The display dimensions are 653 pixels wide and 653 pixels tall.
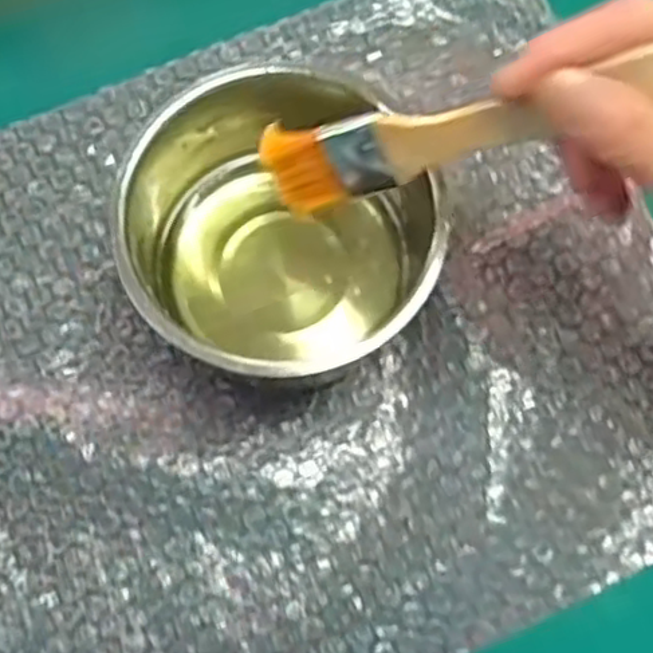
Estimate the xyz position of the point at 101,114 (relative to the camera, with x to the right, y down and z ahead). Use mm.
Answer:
(-107, -100, 397)

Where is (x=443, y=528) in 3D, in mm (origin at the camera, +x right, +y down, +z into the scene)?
(46, 81, 334)

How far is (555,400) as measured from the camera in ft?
1.133

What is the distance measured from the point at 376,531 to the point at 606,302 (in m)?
0.137

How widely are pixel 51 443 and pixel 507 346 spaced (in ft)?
0.631

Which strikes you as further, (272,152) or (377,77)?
(377,77)

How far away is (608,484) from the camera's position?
348mm

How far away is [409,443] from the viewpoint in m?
0.353

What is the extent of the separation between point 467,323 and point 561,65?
12.6cm

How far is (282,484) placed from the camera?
1.125 ft

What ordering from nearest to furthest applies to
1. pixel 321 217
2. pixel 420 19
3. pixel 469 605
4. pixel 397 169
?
pixel 397 169
pixel 469 605
pixel 321 217
pixel 420 19

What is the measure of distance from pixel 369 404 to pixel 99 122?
0.605 ft

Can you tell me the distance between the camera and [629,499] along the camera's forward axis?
0.350 metres

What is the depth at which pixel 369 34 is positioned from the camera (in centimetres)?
41.6

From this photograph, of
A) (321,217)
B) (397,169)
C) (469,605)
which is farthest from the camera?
(321,217)

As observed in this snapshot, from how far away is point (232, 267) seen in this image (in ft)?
1.208

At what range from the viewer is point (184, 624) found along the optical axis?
329mm

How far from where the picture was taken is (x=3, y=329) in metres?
0.365

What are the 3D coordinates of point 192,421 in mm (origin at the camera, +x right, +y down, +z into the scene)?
(-57, 41, 351)

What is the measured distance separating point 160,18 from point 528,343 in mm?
316

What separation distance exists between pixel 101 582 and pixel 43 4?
346mm

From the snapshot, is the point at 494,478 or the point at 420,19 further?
the point at 420,19
